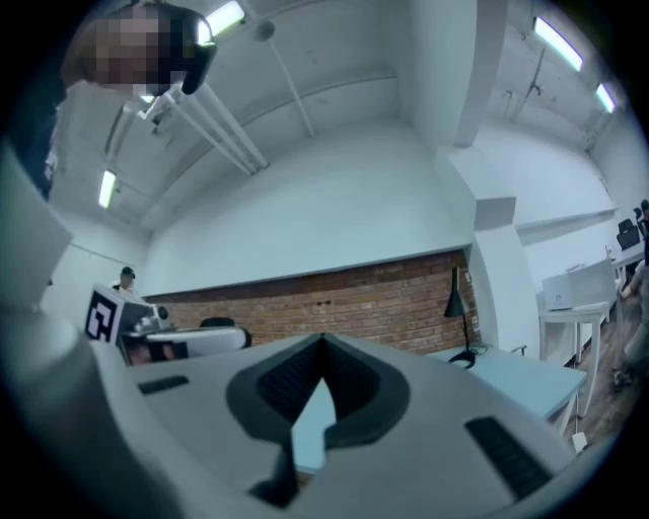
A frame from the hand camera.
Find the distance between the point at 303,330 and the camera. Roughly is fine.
About 106 cm

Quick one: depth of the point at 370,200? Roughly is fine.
About 106 cm

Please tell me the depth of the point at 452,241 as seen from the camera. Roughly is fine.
About 82 cm

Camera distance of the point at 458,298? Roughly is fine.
About 61 cm

